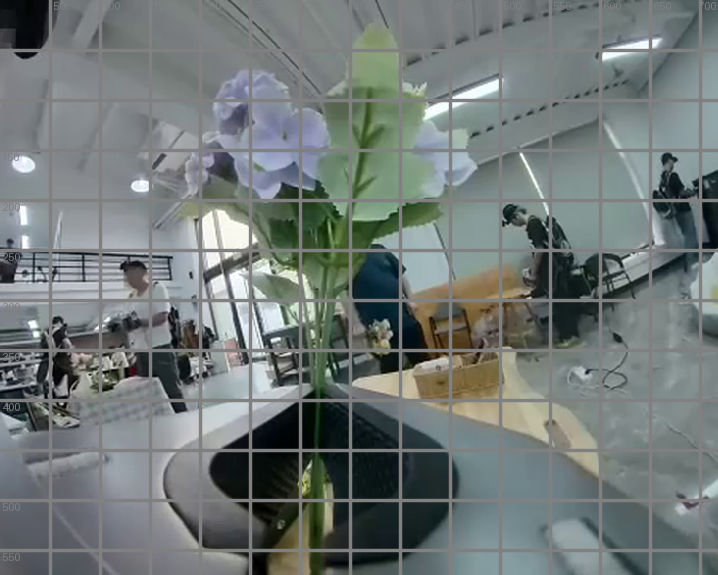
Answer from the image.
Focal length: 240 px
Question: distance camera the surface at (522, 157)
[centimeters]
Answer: 315 cm

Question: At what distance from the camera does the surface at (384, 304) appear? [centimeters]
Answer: 184 cm

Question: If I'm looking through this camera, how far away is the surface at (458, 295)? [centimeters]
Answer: 340 cm

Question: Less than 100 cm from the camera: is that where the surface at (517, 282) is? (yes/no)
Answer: No

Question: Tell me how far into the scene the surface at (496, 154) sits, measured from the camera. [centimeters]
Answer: 318 cm

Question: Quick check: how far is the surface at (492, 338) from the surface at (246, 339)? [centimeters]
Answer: 531 cm

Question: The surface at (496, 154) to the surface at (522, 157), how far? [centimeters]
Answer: 44 cm

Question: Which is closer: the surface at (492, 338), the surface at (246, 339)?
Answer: The surface at (492, 338)

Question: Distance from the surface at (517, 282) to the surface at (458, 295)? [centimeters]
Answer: 84 cm

